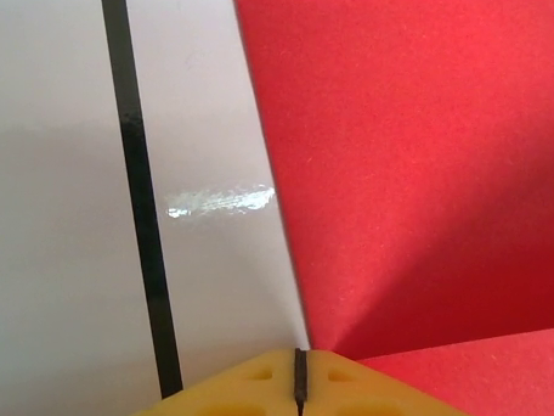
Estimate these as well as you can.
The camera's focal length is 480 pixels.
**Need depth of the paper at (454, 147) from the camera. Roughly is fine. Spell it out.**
One hundred four millimetres.

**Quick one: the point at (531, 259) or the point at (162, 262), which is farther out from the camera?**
The point at (531, 259).

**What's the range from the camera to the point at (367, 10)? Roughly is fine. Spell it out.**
Ninety-five millimetres.

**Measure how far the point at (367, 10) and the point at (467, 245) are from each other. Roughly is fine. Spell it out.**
Fifty-five millimetres.

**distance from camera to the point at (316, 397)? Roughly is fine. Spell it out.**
Seventy-two millimetres.

